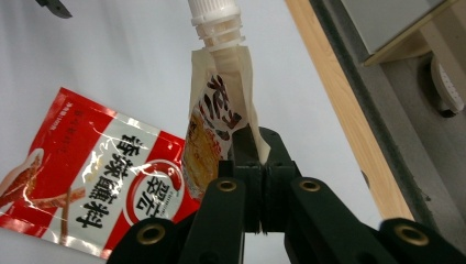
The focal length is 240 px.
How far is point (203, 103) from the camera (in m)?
0.118
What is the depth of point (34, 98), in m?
0.283
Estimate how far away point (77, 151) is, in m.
0.264
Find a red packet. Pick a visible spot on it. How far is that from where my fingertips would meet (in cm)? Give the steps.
Where the fingertips would meet: pixel (251, 145), depth ≈ 11.2 cm
Red packet: pixel (96, 180), depth ≈ 26.4 cm
Ahead = object depth - fingertip depth = 26.4 - 11.2 = 15.2 cm
Right of the fingertips ≈ -16.1 cm
Down from the fingertips ≈ 4.8 cm
Total distance = sqrt(ahead^2 + right^2 + down^2) = sqrt(15.2^2 + (-16.1)^2 + 4.8^2) = 22.7 cm
